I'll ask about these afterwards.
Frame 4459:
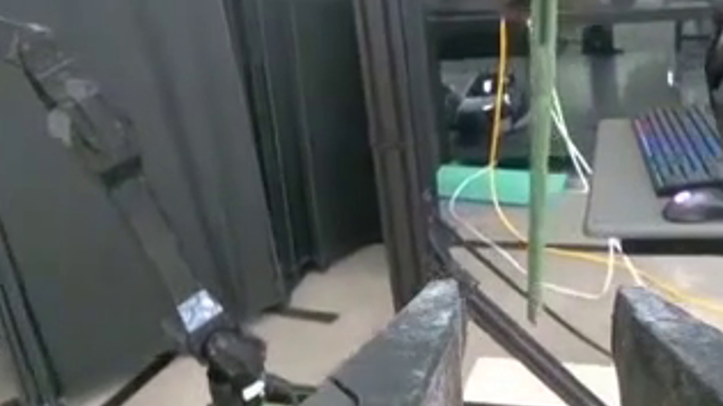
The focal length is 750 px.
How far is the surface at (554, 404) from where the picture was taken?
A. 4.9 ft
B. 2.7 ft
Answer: B
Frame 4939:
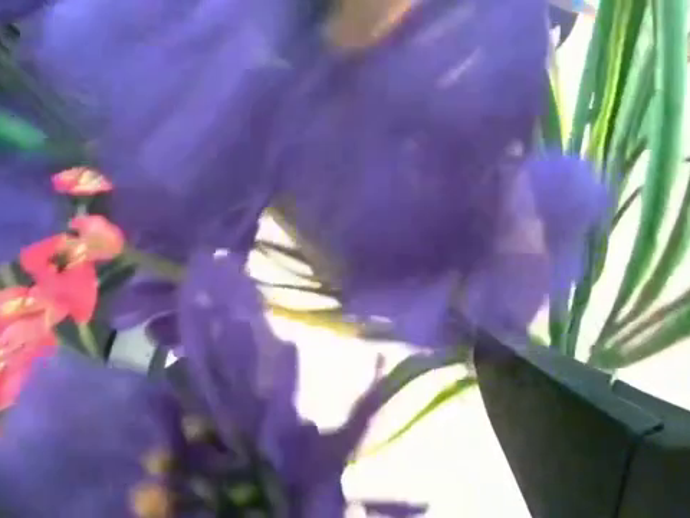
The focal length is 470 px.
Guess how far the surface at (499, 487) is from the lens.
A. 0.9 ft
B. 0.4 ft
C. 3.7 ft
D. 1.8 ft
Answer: A
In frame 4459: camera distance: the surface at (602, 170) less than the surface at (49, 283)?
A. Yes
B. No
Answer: A
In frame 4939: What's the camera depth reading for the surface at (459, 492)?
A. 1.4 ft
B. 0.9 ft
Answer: B
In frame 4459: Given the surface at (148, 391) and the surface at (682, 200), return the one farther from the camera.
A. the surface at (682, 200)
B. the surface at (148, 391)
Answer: B
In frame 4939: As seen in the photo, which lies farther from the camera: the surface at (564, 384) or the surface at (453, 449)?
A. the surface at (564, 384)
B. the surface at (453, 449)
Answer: B
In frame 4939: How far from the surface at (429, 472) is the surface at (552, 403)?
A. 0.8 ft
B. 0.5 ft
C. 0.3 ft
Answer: A
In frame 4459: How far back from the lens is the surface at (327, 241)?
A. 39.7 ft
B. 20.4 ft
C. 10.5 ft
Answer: C
